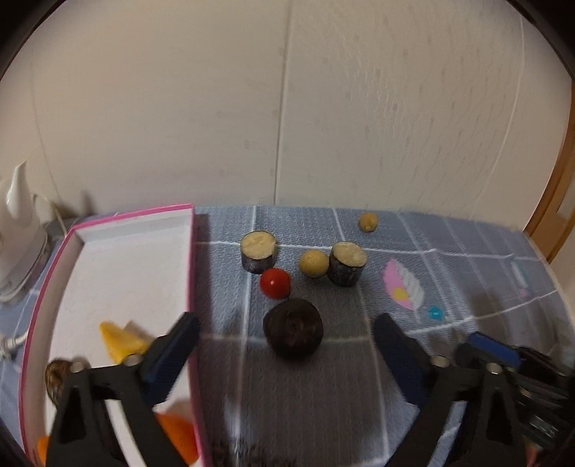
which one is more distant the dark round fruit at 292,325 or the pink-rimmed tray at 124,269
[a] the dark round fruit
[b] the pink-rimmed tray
b
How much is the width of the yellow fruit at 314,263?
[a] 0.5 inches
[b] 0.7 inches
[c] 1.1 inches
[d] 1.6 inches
c
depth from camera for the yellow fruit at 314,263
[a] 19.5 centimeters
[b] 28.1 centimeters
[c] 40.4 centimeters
a
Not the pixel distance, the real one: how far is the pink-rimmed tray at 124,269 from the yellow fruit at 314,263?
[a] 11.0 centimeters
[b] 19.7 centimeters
b
